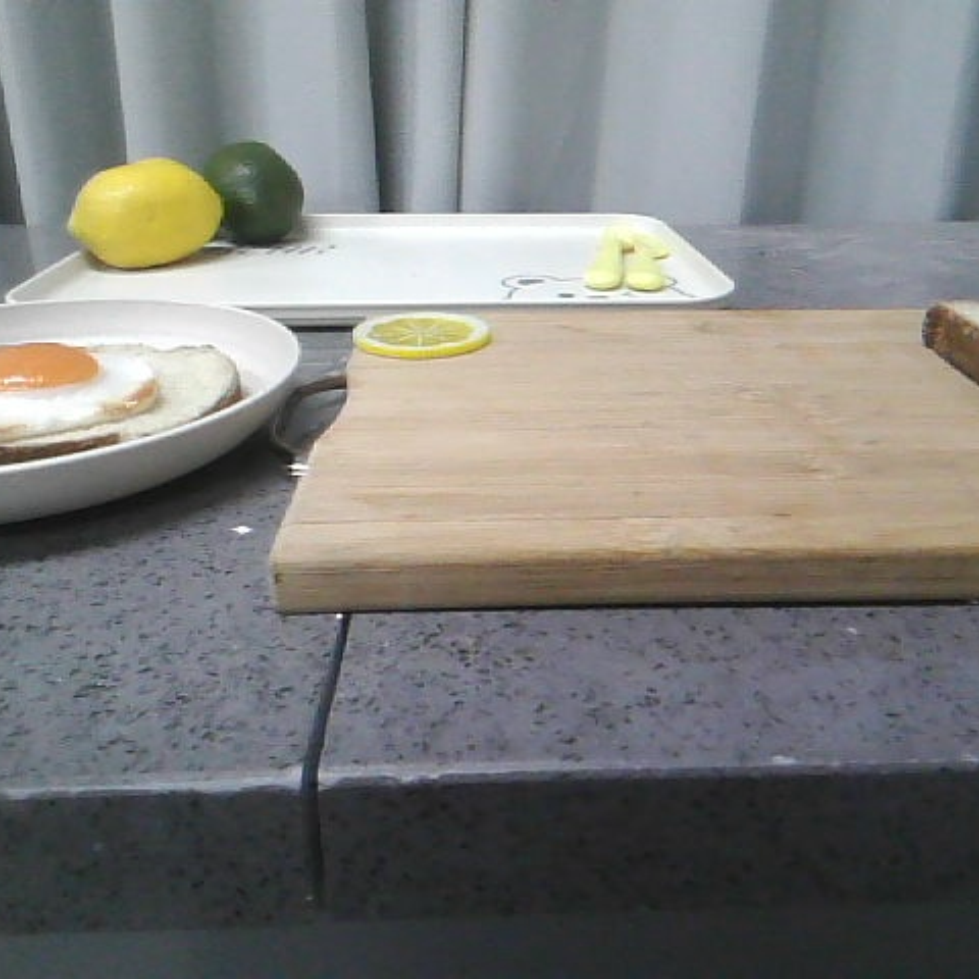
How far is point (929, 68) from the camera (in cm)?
78.1
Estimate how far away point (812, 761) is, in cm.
21.0
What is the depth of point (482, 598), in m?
0.26
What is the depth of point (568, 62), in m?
0.79
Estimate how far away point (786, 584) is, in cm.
26.0
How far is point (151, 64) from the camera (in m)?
0.74
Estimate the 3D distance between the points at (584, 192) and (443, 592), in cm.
65.4
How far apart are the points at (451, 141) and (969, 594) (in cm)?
61.0
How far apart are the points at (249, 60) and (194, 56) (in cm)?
4.2
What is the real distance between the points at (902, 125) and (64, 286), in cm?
63.6
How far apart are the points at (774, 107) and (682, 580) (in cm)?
65.5
